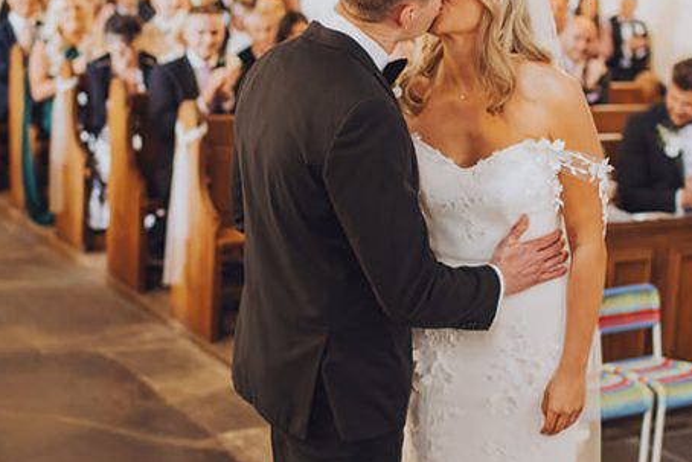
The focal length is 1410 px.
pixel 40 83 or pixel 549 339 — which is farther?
pixel 40 83

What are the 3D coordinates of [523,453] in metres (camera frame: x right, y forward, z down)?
(0.40, 3.21, 0.51)

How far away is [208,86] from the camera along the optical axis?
7.69 m

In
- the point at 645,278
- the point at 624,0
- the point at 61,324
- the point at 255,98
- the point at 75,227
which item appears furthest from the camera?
the point at 624,0

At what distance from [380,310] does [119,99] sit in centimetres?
502

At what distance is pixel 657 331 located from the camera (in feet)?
17.7

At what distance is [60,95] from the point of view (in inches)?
344

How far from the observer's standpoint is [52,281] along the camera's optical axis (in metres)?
7.95

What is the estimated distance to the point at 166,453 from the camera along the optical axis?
5.37m

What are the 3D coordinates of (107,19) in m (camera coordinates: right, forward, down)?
(-1.53, 8.99, -1.36)

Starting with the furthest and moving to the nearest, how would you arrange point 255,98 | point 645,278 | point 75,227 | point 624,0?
point 624,0 → point 75,227 → point 645,278 → point 255,98

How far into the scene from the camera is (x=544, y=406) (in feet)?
10.4

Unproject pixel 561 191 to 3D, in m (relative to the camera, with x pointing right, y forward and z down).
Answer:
(0.49, 3.17, -0.09)

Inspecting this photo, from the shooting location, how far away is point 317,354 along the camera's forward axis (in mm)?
2767

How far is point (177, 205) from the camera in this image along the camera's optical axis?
718 centimetres

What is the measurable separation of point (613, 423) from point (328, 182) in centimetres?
342

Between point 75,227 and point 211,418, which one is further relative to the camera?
point 75,227

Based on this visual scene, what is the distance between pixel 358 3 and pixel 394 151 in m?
0.30

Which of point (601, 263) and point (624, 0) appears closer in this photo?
point (601, 263)

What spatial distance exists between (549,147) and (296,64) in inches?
27.6

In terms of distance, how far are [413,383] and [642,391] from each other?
1969mm

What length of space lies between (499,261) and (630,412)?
2099mm

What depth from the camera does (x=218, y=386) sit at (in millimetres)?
6177
